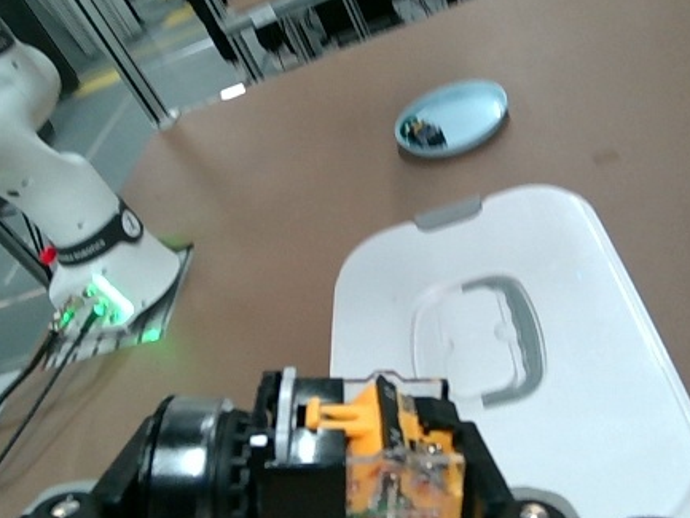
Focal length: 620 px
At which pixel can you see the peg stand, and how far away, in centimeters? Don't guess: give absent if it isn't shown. absent
